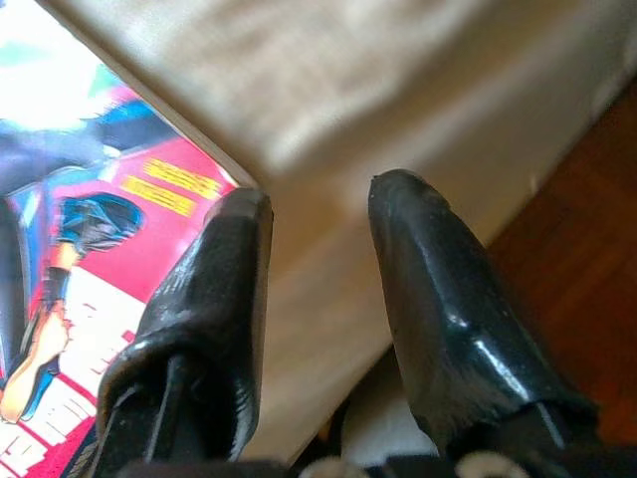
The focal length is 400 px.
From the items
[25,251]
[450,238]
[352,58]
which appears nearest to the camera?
[450,238]

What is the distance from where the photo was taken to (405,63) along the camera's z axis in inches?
4.61

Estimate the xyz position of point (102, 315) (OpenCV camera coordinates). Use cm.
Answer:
(-7.0, 2.6, 13.0)

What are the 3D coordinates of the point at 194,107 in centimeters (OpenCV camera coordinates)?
(-3.8, -4.1, 12.6)

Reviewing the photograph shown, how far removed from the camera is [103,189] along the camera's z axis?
0.420ft

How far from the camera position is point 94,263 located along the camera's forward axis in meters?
0.13

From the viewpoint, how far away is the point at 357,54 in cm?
11.7

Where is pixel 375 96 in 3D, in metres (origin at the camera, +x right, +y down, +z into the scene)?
(0.018, -0.042, 0.119)

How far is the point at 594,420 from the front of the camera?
0.06 meters

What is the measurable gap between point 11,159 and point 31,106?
0.067 ft

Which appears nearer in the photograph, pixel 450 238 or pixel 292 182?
pixel 450 238

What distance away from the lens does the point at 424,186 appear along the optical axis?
102mm

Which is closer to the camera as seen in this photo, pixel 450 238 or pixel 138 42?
pixel 450 238

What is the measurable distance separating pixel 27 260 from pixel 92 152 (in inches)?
1.84

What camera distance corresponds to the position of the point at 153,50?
0.13 m

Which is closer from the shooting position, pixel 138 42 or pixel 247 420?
pixel 247 420

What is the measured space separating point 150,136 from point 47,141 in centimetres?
4.1

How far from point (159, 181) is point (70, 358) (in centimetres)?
7.0

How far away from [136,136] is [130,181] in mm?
14

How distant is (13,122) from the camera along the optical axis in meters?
0.14

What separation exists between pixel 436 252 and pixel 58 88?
138 mm

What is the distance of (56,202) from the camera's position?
134 mm

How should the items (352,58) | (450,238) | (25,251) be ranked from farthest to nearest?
1. (25,251)
2. (352,58)
3. (450,238)
